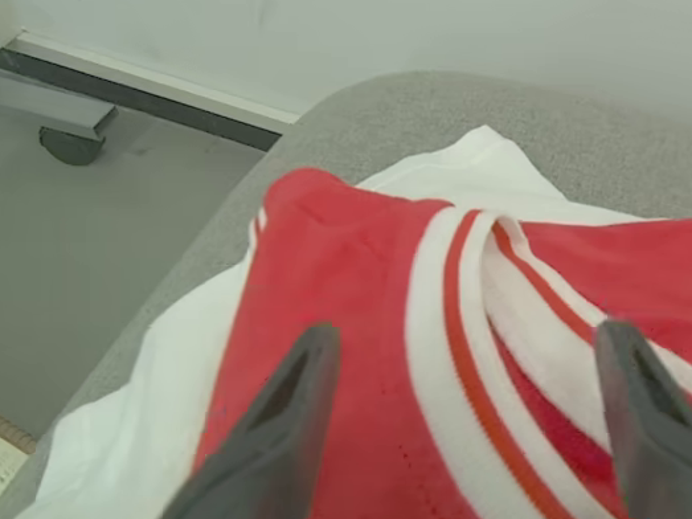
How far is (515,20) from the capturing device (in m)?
0.471

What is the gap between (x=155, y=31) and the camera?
2.112 ft

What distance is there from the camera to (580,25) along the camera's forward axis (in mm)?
450

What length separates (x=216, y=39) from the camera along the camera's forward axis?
61.6 centimetres

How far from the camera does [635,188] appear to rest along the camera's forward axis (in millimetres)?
240

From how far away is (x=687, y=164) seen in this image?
25.3 cm

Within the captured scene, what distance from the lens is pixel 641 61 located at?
445 millimetres

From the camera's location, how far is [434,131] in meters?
0.279
